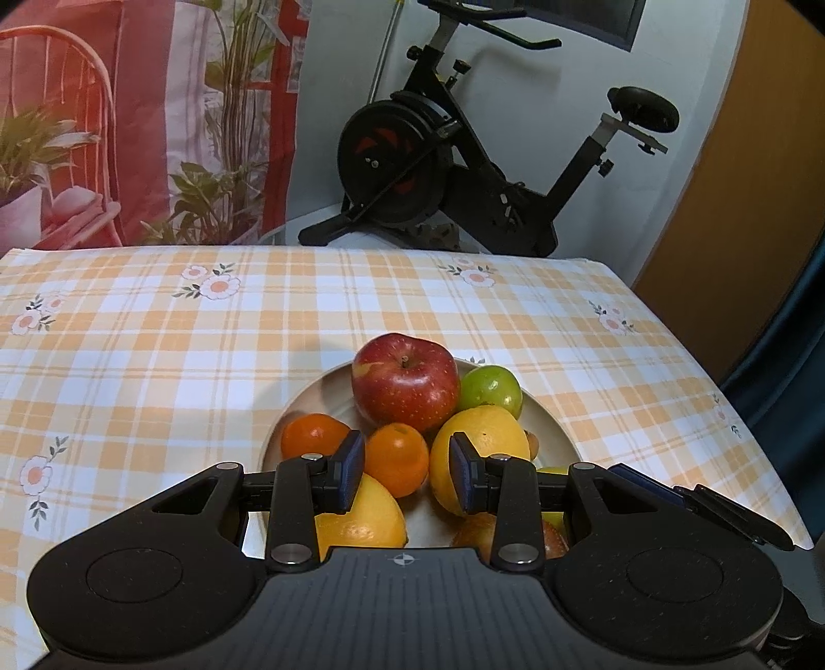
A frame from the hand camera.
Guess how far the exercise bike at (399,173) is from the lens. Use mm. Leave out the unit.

1194

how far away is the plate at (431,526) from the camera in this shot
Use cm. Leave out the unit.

20

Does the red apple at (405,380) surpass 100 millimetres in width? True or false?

false

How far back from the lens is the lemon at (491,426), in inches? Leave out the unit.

7

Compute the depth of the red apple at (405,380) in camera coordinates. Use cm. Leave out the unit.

20

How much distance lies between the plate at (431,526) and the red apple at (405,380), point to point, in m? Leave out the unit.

0.08

